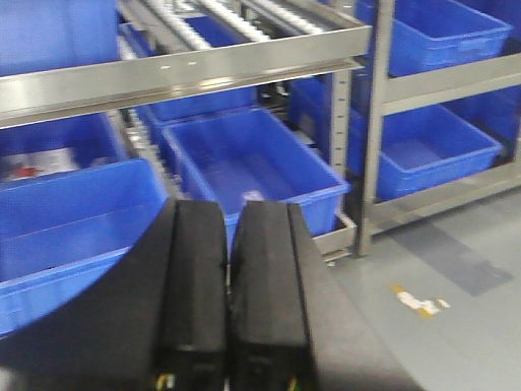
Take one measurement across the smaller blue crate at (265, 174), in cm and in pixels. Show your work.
True size ≈ 38.4 cm
Opposite edges: (183, 190), (326, 164)
Size in the image = √((326 − 183)² + (190 − 164)²) = 145 px
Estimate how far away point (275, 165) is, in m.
1.528
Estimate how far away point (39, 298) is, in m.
1.028
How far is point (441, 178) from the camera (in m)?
1.547
